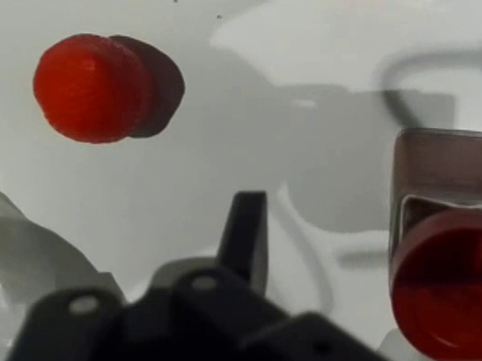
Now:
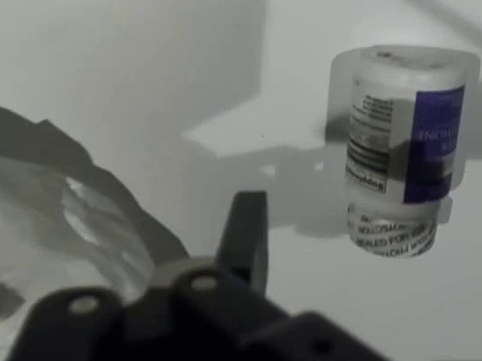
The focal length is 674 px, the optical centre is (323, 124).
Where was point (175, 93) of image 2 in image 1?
hidden
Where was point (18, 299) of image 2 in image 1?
out of view
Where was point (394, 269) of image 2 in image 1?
out of view
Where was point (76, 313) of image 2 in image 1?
on the gripper
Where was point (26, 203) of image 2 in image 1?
out of view
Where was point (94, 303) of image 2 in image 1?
on the gripper
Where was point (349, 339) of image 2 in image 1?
on the gripper
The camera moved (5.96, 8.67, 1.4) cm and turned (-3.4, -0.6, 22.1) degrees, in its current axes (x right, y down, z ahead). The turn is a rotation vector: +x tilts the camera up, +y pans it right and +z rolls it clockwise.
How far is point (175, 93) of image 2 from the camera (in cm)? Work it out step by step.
Match in image 1: hidden, so can't triangulate
Depth by eye ≈ 31.0 cm
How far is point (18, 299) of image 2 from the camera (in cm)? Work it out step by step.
Match in image 1: out of view, so can't triangulate
Depth by eye ≈ 32.7 cm
